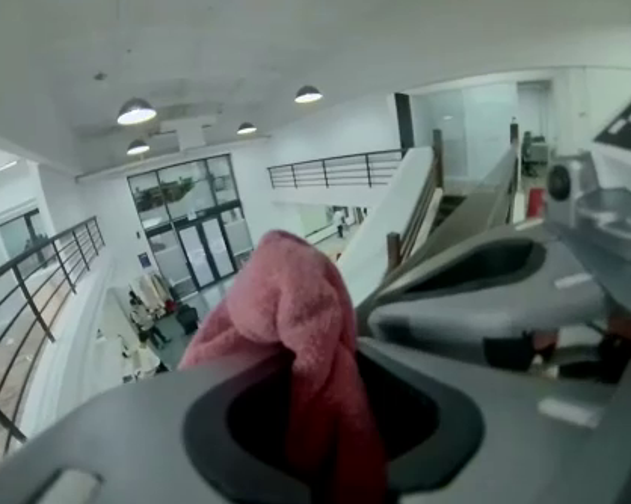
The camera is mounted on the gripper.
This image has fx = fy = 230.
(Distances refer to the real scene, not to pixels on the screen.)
pixel [355, 50] ↔ pixel [293, 56] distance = 4 feet.
measured depth of pixel [432, 38] = 8 feet.
camera proximity pixel [385, 130] vs pixel [172, 160] = Pixel [385, 130].
measured depth of pixel [355, 50] = 11 feet.
pixel [370, 228] camera distance = 9 feet.
pixel [178, 302] camera depth = 23 feet.
